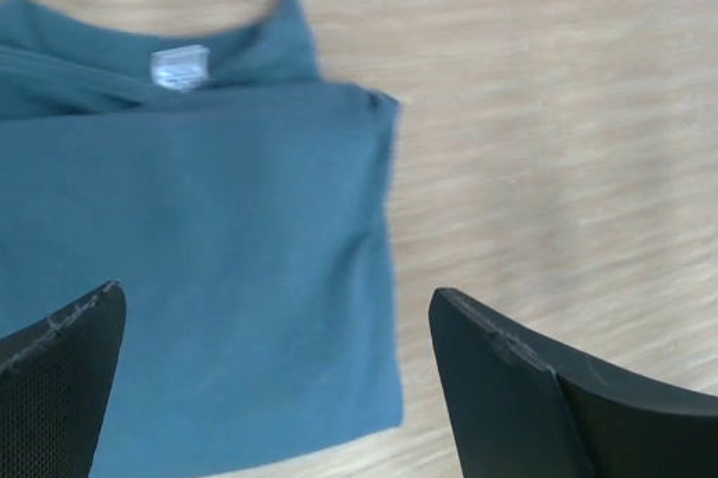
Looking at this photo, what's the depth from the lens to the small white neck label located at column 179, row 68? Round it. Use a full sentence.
The small white neck label located at column 179, row 68 lies at roughly 0.28 meters from the camera.
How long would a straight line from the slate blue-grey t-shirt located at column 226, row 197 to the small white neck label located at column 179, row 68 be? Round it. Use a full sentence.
A straight line from the slate blue-grey t-shirt located at column 226, row 197 to the small white neck label located at column 179, row 68 would be 0.08 meters long.
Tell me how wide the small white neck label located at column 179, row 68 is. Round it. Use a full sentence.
The small white neck label located at column 179, row 68 has a width of 0.03 meters.
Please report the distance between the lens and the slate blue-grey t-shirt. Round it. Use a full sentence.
Relative to the camera, the slate blue-grey t-shirt sits at a depth of 0.26 meters.
